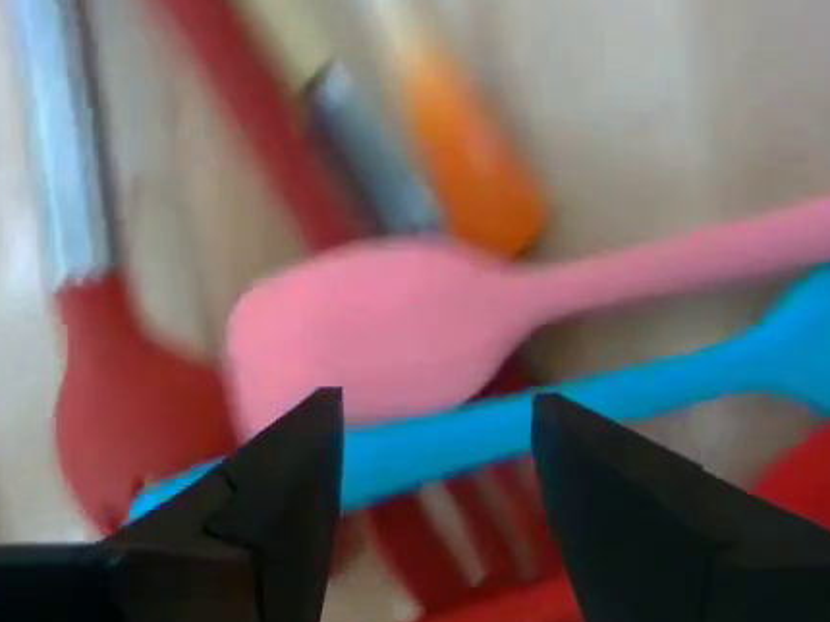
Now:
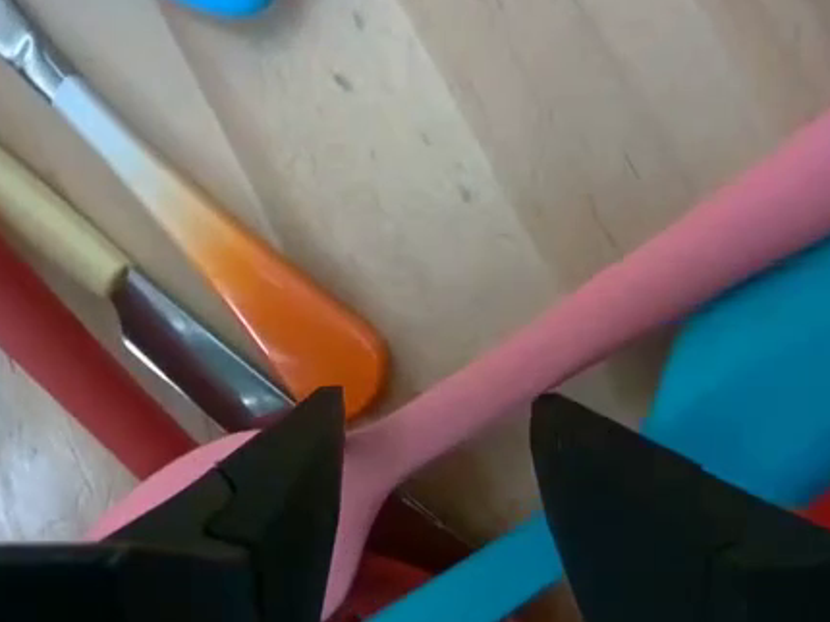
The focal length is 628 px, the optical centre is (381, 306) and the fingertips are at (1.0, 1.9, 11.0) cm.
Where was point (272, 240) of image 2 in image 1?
[475, 84]
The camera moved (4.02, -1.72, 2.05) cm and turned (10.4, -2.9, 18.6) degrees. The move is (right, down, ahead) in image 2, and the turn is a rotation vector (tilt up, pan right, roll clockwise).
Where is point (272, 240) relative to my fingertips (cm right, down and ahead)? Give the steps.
Same point in image 1: (475, 84)
Lens distortion: small
Corrected for the turn = (475, 84) rotated by (-10.4, 2.9, -18.6) degrees = (447, 181)
Disparity in x = 447 - 272 = 175 px
Pixels from centre = 447 - 381 = 66 px
Depth = (focal length * move right - pixels from centre * move ahead) / disparity = (628 * 4.02 - 66 * 2.05) / 175 = (2524.56 - 135.3) / 175 = 2389.26 / 175 = 13.7 cm
Right of the camera = (x - centre x) * depth / focal length = (272 - 381) * 13.7 / 628 = -2.4 cm
Down from the camera = (y - centre y) * depth / focal length = (240 - 306) * 13.7 / 628 = -1.4 cm
Offset = (right, down, depth) - fingertips = (-2.4, -1.4, 13.7) - (1.0, 1.9, 11.0) = (-3.4, -3.3, 2.7) cm
Would the fingertips close on that exact spot? no
